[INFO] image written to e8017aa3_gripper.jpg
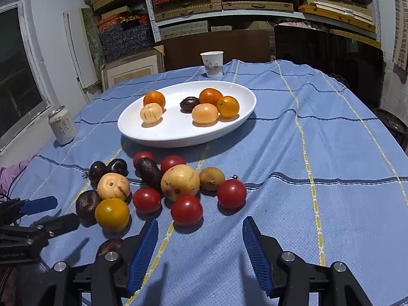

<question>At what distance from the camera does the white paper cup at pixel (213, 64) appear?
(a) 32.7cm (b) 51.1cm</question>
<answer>(b) 51.1cm</answer>
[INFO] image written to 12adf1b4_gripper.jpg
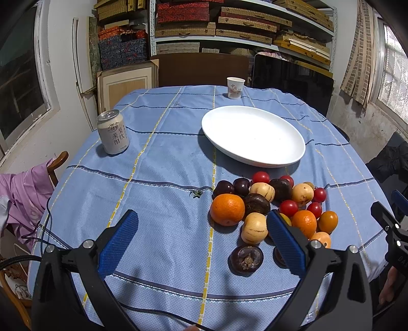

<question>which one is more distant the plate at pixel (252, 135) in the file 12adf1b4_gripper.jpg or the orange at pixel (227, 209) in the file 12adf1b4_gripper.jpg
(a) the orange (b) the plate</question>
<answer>(b) the plate</answer>
